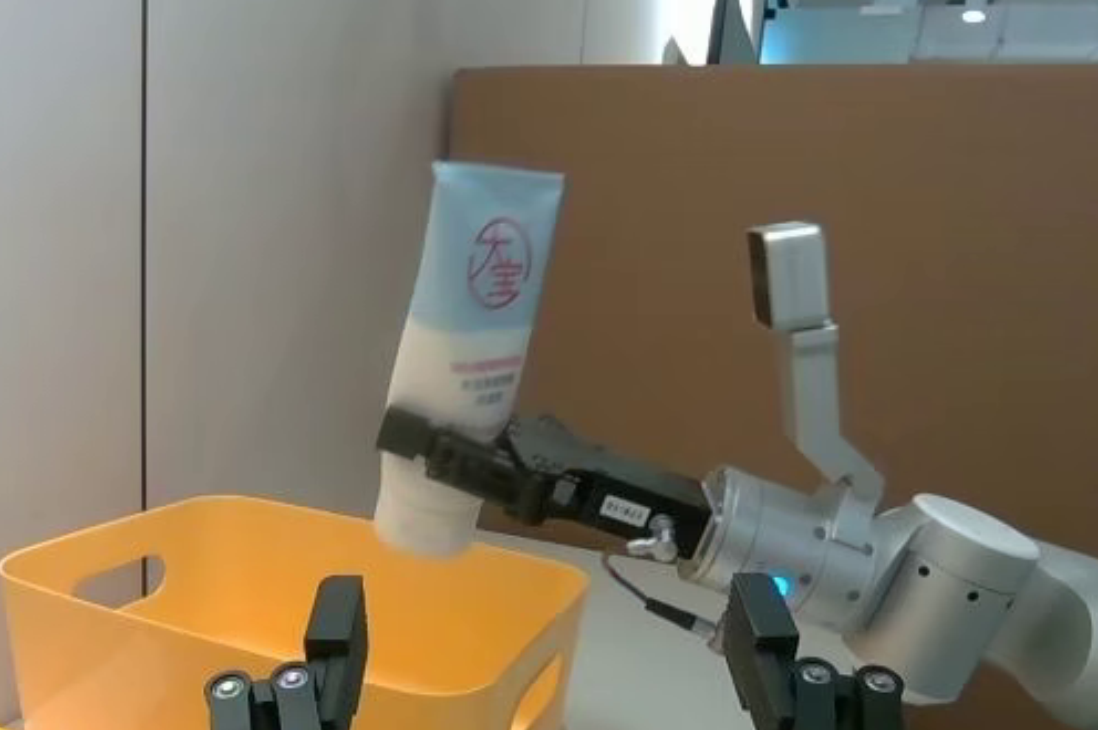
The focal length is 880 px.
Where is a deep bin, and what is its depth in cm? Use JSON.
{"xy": [277, 616], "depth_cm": 63.4}
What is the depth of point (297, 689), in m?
0.162
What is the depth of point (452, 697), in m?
0.375
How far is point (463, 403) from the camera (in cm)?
37.0
